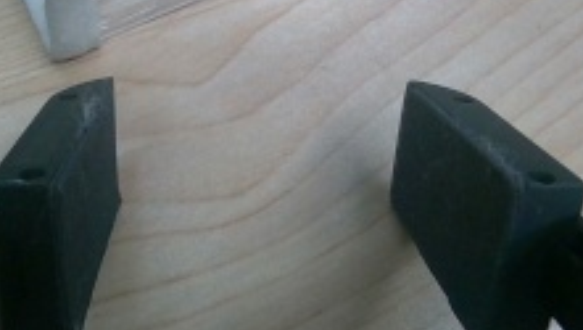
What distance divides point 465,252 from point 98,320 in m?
0.060

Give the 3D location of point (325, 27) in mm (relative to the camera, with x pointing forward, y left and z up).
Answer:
(125, -7, 30)

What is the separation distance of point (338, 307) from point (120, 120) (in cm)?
5.4

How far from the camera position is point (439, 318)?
10.6cm

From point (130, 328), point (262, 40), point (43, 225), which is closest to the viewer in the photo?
point (43, 225)

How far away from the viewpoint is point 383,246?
0.357ft

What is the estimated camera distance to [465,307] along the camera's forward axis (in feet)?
0.266

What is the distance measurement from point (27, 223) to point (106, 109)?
0.088ft

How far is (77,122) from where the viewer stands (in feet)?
0.252

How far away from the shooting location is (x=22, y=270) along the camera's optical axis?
0.066 metres

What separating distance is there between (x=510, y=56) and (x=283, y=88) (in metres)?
0.049

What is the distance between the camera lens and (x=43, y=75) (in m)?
0.112

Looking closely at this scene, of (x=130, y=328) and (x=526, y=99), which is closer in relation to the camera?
(x=130, y=328)

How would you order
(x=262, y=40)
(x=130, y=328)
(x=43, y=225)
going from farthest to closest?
(x=262, y=40)
(x=130, y=328)
(x=43, y=225)

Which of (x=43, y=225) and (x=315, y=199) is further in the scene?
(x=315, y=199)

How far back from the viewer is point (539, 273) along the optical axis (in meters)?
0.074

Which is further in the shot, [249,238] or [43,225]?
[249,238]

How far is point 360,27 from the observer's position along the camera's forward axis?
126 millimetres

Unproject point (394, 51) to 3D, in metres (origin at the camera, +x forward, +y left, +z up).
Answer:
(0.125, -0.021, 0.024)

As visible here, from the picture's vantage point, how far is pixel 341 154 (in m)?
0.114

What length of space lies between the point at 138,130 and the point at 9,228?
4.8 cm

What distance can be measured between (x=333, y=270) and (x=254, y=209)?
18 millimetres

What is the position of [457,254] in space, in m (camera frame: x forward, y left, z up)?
(0.082, -0.022, -0.012)
